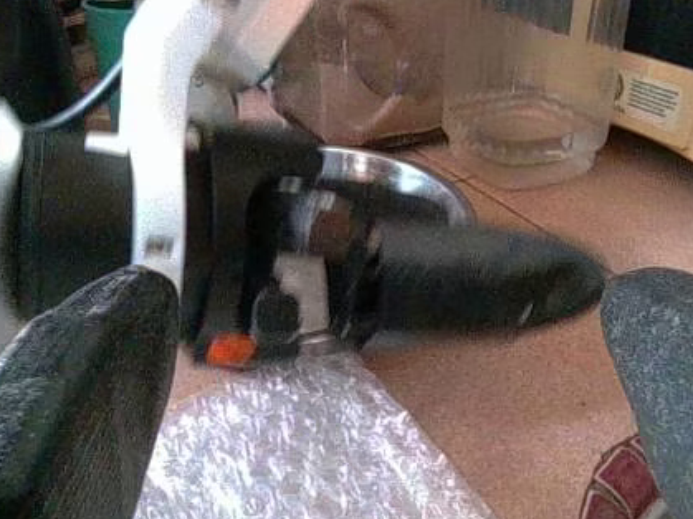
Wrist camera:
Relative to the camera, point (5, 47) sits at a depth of 13.3 in.
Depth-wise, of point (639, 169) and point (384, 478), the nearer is point (384, 478).
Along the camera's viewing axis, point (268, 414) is 8.0 in out.
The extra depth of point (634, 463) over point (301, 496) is 1.0 in.
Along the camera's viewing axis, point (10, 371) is 2.6 in out.
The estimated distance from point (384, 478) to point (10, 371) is 5.1 in.
